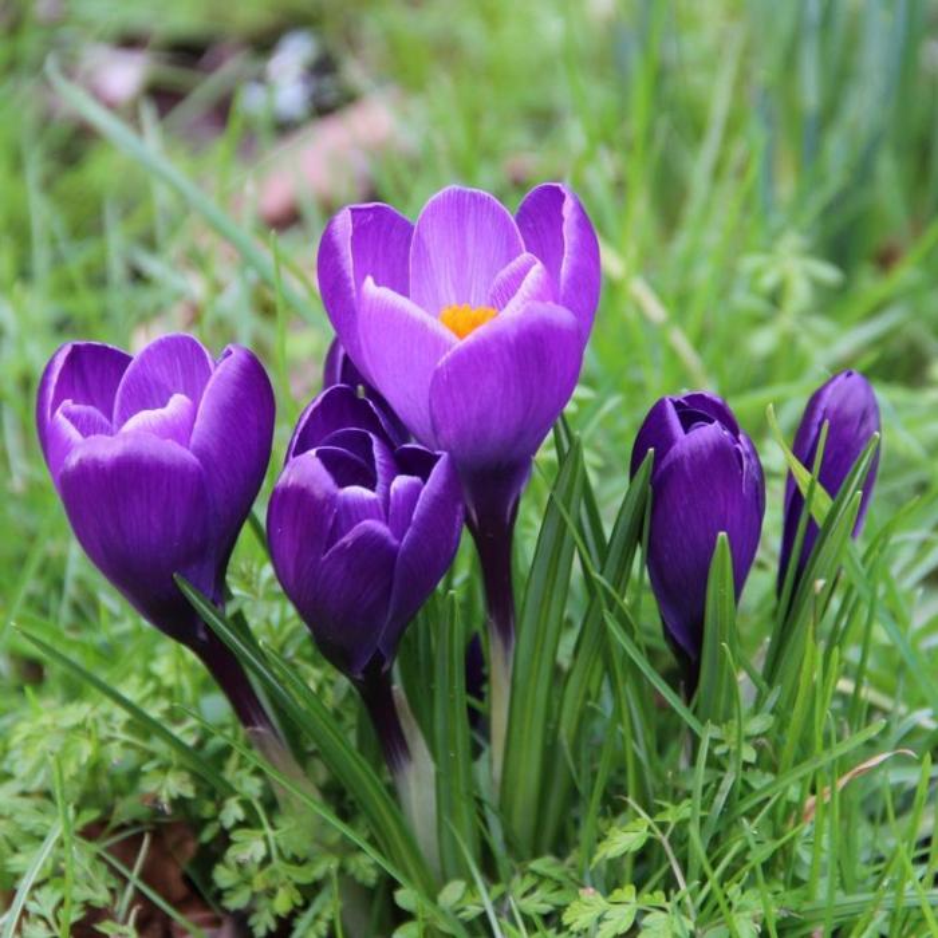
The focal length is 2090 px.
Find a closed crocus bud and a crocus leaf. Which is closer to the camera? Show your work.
Closed crocus bud: at (160, 475), depth ≈ 36.1 cm
Crocus leaf: at (542, 654), depth ≈ 40.8 cm
Depths: 36.1 < 40.8
Closer to the camera: closed crocus bud
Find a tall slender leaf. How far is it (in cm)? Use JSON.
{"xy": [320, 737], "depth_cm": 39.9}
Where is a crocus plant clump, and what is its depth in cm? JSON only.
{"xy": [405, 458], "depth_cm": 37.2}
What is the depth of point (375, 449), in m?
0.371
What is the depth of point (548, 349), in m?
0.358
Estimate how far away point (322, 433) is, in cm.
37.9
